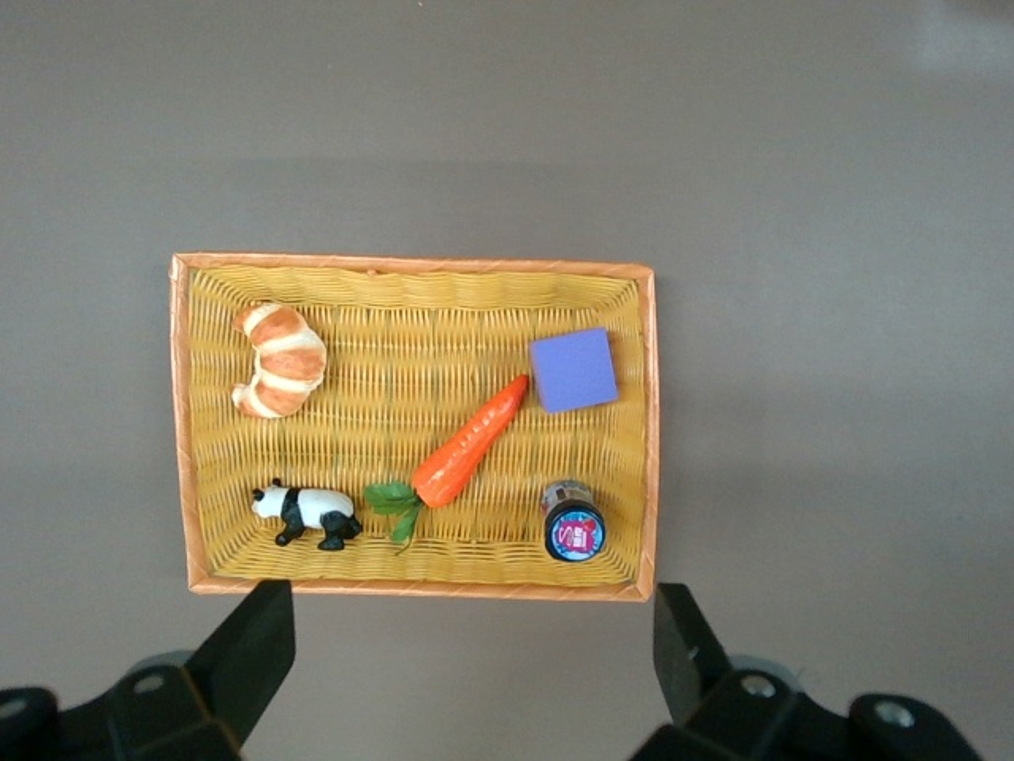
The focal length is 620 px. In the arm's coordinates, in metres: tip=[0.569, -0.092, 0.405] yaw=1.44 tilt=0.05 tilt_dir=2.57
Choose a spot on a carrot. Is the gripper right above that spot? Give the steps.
Carrot: pixel (471, 441)
Going straight down, the gripper lands at: (492, 439)
Gap right in the picture ~ -0.019 m
Gap up in the picture ~ 0.000 m
Picture right, in the arm's axes = (cos(yaw), sin(yaw)) = (cos(1.44), sin(1.44)) = (0.130, 0.991)
Picture up, in the arm's axes = (-sin(yaw), cos(yaw)) = (-0.991, 0.130)
Move = gap right * picture right + gap up * picture up = -0.019 * (0.130, 0.991) + 0.000 * (-0.991, 0.130) = (-0.002, -0.019) m
Target = tip + move = (0.569, -0.092) + (-0.002, -0.019) = (0.567, -0.111) m
Distance to move = sqrt((-0.002)**2 + (-0.019)**2) = 0.019 m
Lined up (within 0.02 m)? 0.019 < 0.02, so yes
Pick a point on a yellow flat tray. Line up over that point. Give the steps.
Yellow flat tray: pixel (412, 317)
Going straight down, the gripper lands at: (492, 439)
Gap right in the picture ~ -0.071 m
Gap up in the picture ~ 0.109 m
Picture right, in the arm's axes = (cos(yaw), sin(yaw)) = (cos(1.44), sin(1.44)) = (0.130, 0.991)
Picture up, in the arm's axes = (-sin(yaw), cos(yaw)) = (-0.991, 0.130)
Move = gap right * picture right + gap up * picture up = -0.071 * (0.130, 0.991) + 0.109 * (-0.991, 0.130) = (-0.117, -0.056) m
Target = tip + move = (0.569, -0.092) + (-0.117, -0.056) = (0.452, -0.148) m
Distance to move = sqrt((-0.117)**2 + (-0.056)**2) = 0.130 m
Lined up before the move (within 0.02 m)? 0.130 >= 0.02, so no
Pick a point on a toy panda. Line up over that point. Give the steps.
Toy panda: pixel (309, 511)
Going straight down, the gripper lands at: (492, 439)
Gap right in the picture ~ -0.162 m
Gap up in the picture ~ -0.060 m
Picture right, in the arm's axes = (cos(yaw), sin(yaw)) = (cos(1.44), sin(1.44)) = (0.130, 0.991)
Picture up, in the arm's axes = (-sin(yaw), cos(yaw)) = (-0.991, 0.130)
Move = gap right * picture right + gap up * picture up = -0.162 * (0.130, 0.991) + (-0.060) * (-0.991, 0.130) = (0.038, -0.168) m
Target = tip + move = (0.569, -0.092) + (0.038, -0.168) = (0.607, -0.260) m
Distance to move = sqrt(0.038**2 + (-0.168)**2) = 0.172 m
Lined up before the move (within 0.02 m)? 0.172 >= 0.02, so no
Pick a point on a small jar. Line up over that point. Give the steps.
Small jar: pixel (574, 523)
Going straight down, the gripper lands at: (492, 439)
Gap right in the picture ~ 0.065 m
Gap up in the picture ~ -0.061 m
Picture right, in the arm's axes = (cos(yaw), sin(yaw)) = (cos(1.44), sin(1.44)) = (0.130, 0.991)
Picture up, in the arm's axes = (-sin(yaw), cos(yaw)) = (-0.991, 0.130)
Move = gap right * picture right + gap up * picture up = 0.065 * (0.130, 0.991) + (-0.061) * (-0.991, 0.130) = (0.069, 0.056) m
Target = tip + move = (0.569, -0.092) + (0.069, 0.056) = (0.638, -0.036) m
Distance to move = sqrt(0.069**2 + 0.056**2) = 0.089 m
Lined up before the move (within 0.02 m)? 0.089 >= 0.02, so no
